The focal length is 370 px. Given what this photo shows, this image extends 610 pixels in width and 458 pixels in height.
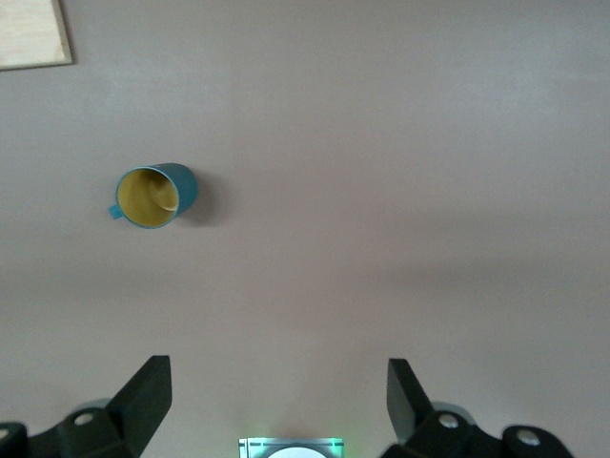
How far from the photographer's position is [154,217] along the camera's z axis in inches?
21.10

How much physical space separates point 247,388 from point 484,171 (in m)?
0.538

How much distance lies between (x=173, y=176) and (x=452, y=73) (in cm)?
41.5

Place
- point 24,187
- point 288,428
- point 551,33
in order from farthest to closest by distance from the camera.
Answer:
point 288,428 > point 24,187 > point 551,33

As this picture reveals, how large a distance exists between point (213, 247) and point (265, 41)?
0.314m

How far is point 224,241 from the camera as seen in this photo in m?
0.586

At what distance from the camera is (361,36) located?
0.509 meters

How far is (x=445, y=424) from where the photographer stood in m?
0.102

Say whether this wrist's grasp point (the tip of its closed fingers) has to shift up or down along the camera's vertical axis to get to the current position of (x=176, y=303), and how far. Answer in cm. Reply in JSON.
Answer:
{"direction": "down", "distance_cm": 6.3}

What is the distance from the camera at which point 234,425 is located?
676 mm

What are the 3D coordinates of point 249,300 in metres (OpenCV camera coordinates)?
(-0.096, 0.115, 0.611)

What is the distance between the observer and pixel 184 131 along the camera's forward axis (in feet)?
1.781

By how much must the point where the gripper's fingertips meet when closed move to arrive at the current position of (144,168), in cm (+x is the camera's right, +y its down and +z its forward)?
(-19.6, -13.8, 30.1)

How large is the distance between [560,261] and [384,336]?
0.311m

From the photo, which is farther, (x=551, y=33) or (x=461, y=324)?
(x=461, y=324)

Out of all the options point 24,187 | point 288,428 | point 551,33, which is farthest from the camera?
point 288,428

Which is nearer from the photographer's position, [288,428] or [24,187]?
[24,187]

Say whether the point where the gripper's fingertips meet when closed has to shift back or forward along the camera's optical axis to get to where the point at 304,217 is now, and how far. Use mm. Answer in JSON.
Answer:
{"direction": "forward", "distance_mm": 412}

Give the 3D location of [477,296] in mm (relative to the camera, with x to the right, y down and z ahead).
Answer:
(282, 109, 610)

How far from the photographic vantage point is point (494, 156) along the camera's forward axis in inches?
21.73

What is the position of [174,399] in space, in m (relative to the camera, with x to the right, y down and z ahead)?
(-0.239, 0.305, 0.661)

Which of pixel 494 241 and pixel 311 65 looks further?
pixel 494 241

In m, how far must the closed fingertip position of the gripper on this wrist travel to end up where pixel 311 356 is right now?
0.501

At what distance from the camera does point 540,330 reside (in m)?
0.627

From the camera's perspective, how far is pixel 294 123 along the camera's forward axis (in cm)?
54.0

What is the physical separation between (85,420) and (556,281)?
2.262ft

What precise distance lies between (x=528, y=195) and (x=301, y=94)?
37.9 cm
